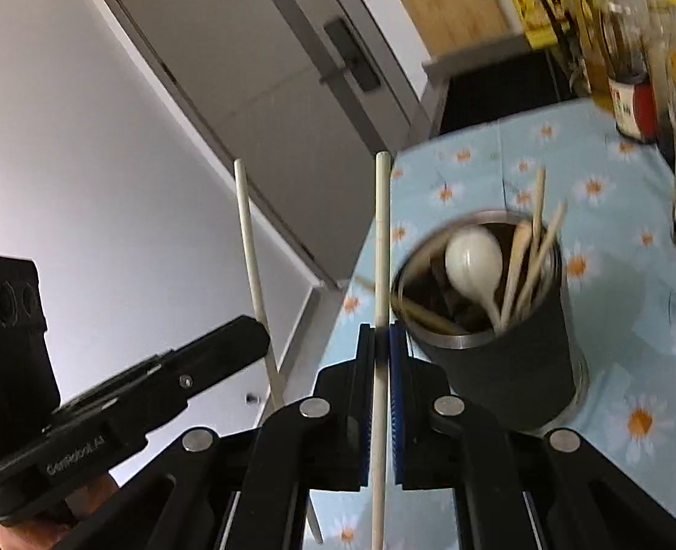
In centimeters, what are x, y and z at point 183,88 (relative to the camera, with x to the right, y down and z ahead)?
(-67.9, -76.6, 135.3)

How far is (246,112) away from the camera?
4.499 feet

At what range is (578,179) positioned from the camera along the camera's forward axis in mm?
410

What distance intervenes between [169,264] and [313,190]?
27.15 inches

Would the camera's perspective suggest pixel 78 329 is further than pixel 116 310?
No

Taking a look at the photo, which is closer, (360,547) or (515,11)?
(360,547)

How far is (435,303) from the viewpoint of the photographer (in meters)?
0.25

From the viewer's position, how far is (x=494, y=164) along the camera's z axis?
0.54 metres

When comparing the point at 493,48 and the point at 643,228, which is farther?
the point at 493,48

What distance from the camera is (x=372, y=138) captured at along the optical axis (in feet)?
4.29

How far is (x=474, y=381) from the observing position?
0.675 ft

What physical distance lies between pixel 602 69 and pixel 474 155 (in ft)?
0.90

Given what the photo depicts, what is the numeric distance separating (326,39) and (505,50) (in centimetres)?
57.8

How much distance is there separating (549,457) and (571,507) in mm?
15

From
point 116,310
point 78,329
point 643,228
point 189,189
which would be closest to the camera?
point 643,228

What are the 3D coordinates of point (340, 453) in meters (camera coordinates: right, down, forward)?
(0.000, 0.037, 0.072)

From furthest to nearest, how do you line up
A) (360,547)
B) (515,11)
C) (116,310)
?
(116,310), (515,11), (360,547)

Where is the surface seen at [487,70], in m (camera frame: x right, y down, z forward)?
(0.406, -0.565, 0.865)

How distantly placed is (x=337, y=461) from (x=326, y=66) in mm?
1296

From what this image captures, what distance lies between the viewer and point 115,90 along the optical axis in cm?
120.4

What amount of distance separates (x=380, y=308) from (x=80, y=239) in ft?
4.42

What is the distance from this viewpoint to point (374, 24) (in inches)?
37.85

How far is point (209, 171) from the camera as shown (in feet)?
5.25
